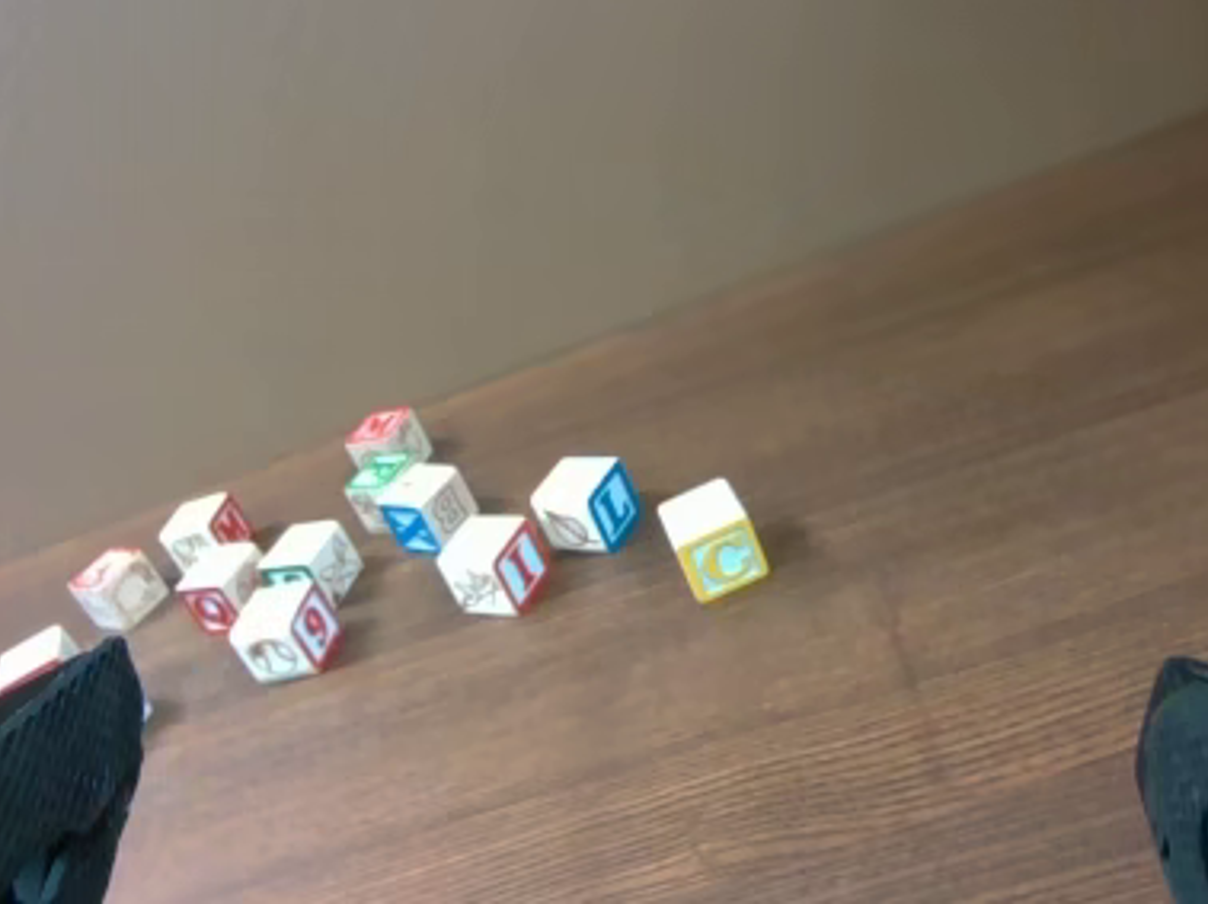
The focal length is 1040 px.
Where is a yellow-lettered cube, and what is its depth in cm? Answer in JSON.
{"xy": [704, 522], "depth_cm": 38.7}
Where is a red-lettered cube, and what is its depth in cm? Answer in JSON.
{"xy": [222, 579], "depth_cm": 48.6}
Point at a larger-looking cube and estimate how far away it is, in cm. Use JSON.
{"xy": [583, 503], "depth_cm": 43.4}
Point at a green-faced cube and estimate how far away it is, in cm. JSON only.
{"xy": [385, 467], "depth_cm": 52.3}
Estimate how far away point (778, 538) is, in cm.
40.9
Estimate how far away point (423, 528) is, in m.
0.486
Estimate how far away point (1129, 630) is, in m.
0.311
